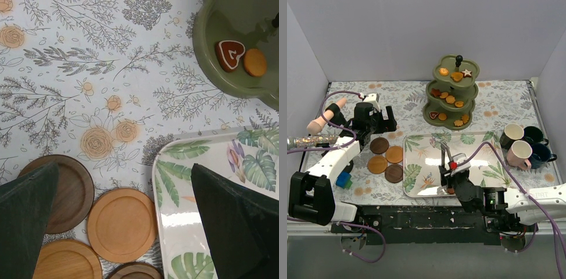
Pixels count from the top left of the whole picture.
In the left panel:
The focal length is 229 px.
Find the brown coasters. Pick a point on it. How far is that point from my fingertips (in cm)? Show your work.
Where the fingertips would meet: pixel (125, 169), depth: about 14.9 cm
Brown coasters: pixel (119, 223), depth: about 27.6 cm
Forward = object depth - fingertip depth = 27.6 - 14.9 = 12.7 cm
Right of the fingertips: about -0.8 cm
Down from the fingertips: about 8.2 cm
Distance = sqrt(forward^2 + right^2 + down^2) = sqrt(12.7^2 + (-0.8)^2 + 8.2^2) = 15.1 cm
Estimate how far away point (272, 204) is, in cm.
8.2
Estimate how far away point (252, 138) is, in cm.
33.5
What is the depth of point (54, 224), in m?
0.257
